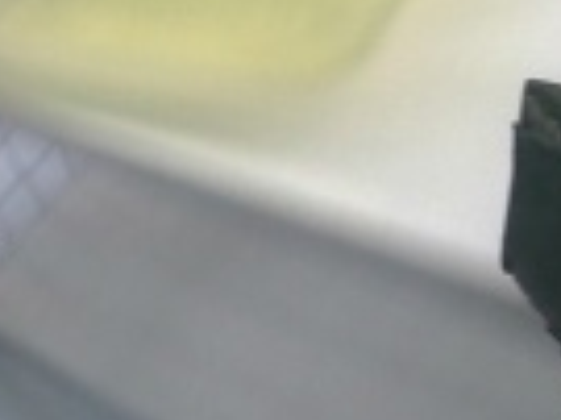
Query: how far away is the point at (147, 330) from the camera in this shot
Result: Roughly 0.432 metres.
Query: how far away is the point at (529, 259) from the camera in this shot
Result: Roughly 0.101 metres.
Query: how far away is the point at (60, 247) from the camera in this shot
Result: Roughly 0.480 metres.
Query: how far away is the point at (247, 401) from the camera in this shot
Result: Roughly 0.396 metres.
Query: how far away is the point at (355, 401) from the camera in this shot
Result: Roughly 0.384 metres.
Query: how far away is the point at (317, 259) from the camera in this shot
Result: Roughly 0.432 metres.
